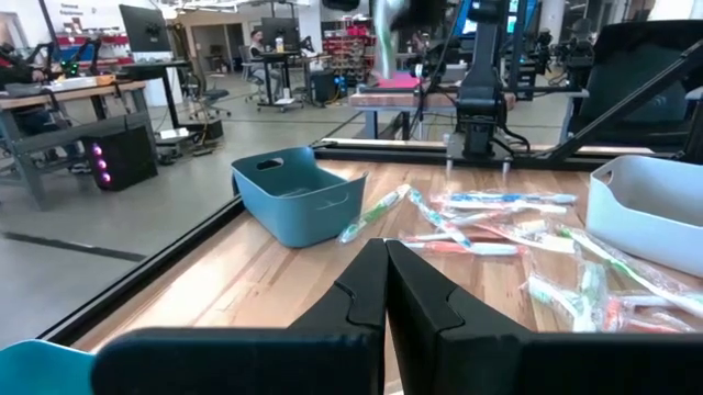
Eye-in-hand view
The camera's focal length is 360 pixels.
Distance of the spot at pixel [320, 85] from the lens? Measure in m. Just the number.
5.742
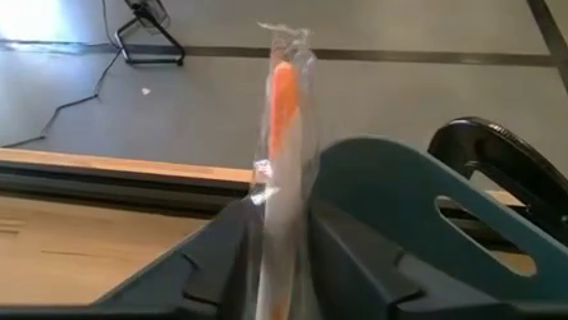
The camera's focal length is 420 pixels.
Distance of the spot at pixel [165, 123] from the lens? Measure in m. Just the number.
1.567
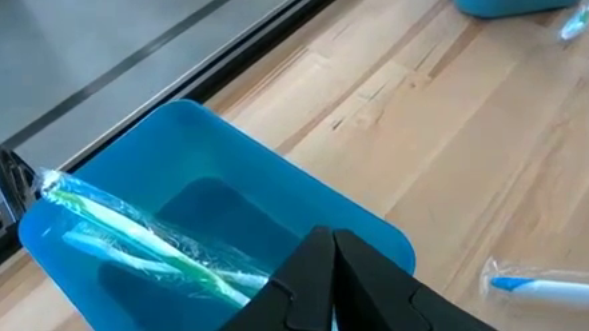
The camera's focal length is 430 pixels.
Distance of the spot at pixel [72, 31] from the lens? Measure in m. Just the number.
2.126
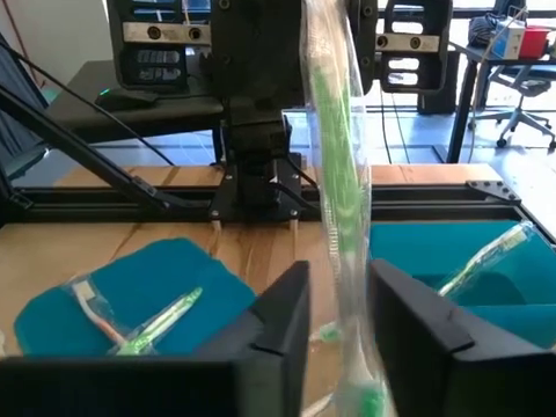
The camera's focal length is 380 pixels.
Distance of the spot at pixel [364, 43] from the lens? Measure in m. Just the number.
0.195
